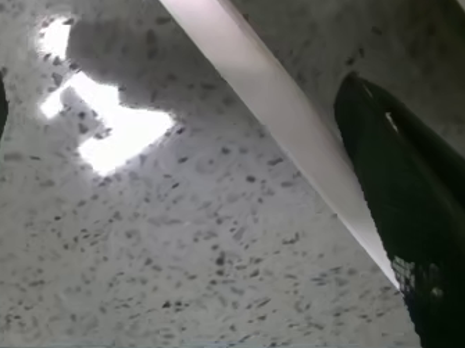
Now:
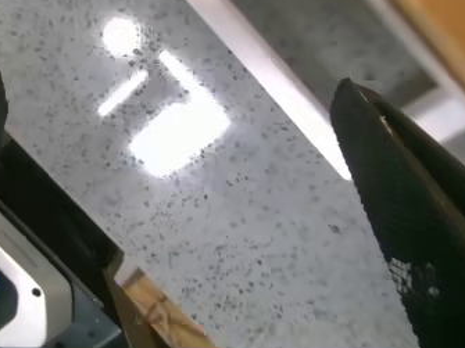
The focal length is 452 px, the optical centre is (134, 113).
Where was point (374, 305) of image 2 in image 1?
out of view
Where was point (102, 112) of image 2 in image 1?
out of view
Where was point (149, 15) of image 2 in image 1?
out of view
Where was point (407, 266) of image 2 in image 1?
on the gripper
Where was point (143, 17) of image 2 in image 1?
out of view
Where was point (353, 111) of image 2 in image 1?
on the gripper
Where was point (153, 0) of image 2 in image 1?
out of view
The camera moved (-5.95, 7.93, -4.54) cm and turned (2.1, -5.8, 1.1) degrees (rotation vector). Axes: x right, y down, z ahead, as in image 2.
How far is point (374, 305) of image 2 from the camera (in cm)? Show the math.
Same point in image 1: out of view, so can't triangulate
Depth ≈ 24.7 cm
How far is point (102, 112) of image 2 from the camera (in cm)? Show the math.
Same point in image 1: out of view, so can't triangulate
Depth ≈ 25.4 cm
